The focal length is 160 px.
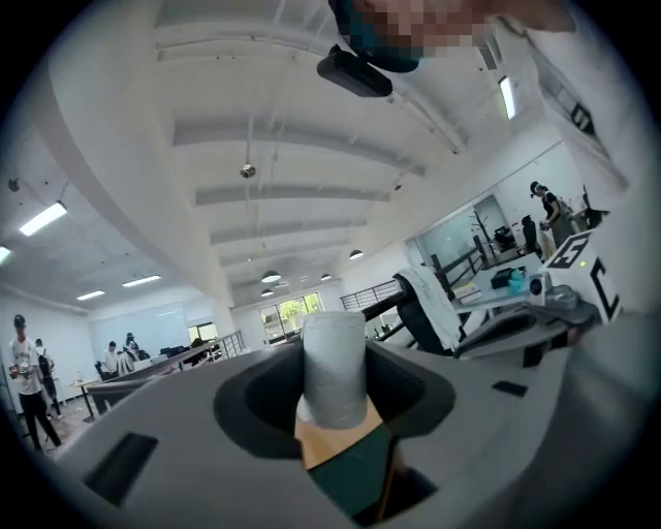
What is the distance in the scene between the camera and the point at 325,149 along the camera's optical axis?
237.0cm

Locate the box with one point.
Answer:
(349, 476)

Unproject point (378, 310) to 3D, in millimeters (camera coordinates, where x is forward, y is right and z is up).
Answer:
(1031, 332, -322)

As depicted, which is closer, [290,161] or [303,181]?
[290,161]

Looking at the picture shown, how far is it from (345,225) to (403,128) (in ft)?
11.234

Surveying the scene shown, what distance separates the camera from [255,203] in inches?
128.00

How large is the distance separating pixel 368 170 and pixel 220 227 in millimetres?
4024

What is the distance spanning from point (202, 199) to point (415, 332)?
152.37 inches

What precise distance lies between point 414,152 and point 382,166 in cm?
97.0

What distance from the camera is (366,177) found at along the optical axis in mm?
3738

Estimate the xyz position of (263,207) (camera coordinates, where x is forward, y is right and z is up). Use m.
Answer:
(3.500, -1.619, 1.385)

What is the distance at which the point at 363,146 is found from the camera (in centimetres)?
275.8

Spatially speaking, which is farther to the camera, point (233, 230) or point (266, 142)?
point (233, 230)

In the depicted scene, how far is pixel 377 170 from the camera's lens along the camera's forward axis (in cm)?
359.2

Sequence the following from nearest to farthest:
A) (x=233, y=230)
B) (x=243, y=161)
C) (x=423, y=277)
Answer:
(x=423, y=277) → (x=243, y=161) → (x=233, y=230)

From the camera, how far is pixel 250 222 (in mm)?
3840

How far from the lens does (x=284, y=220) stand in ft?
14.255

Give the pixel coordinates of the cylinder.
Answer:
(334, 367)

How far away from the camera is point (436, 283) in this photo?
3.374ft
